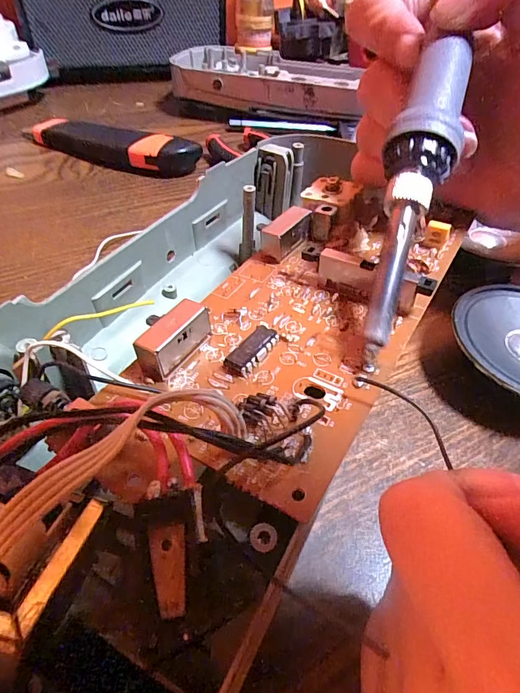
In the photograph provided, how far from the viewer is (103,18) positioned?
1.368ft

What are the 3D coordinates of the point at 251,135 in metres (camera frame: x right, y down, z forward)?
(-0.008, -0.180, 0.356)

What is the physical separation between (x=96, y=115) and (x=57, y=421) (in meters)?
0.42

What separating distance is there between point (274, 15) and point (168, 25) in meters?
0.18

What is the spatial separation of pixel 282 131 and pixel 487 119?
0.28 meters

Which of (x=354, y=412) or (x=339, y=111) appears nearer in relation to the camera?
(x=354, y=412)

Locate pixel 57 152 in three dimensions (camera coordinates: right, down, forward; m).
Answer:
(-0.162, -0.156, 0.333)

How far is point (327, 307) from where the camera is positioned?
14.3 cm

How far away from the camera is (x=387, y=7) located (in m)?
0.15

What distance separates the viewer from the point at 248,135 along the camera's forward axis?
35.6cm

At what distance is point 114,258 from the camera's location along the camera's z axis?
17.6 centimetres

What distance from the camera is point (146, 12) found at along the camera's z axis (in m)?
0.42

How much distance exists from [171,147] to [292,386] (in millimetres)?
264

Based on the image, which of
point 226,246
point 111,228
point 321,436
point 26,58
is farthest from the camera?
point 26,58

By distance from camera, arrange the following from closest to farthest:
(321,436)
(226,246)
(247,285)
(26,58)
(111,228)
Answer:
(321,436), (247,285), (226,246), (111,228), (26,58)

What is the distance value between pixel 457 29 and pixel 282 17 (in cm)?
53.6

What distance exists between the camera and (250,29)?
0.55 m

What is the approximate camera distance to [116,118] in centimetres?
41.1

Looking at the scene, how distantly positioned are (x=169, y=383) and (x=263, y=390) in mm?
28

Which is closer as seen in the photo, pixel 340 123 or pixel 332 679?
pixel 332 679

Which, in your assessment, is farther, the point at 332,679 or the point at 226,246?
the point at 226,246

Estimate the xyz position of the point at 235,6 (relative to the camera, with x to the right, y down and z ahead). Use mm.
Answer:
(-32, -438, 535)

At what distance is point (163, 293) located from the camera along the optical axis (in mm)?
200
